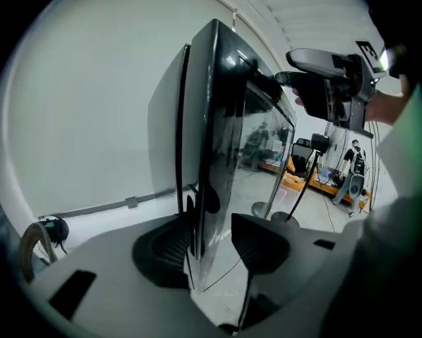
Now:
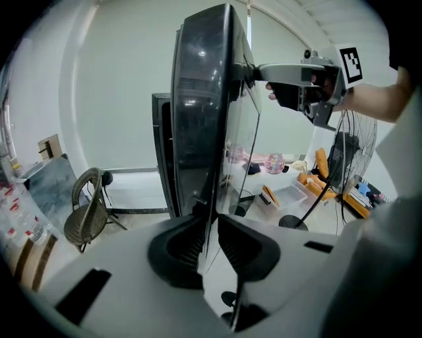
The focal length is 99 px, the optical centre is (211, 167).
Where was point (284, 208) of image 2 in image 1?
[274, 208]
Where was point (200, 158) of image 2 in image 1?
moved
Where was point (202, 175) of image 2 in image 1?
moved
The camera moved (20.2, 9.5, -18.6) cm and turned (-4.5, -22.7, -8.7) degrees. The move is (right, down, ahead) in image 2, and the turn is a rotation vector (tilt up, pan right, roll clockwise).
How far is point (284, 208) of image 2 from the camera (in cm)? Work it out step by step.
Same point in image 1: (274, 208)
Lens distortion: too large to triangulate
Depth by eye ≈ 85.8 cm
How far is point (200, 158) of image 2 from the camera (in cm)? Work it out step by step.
Same point in image 1: it moved, so can't triangulate
Depth by eye ≈ 9.5 cm
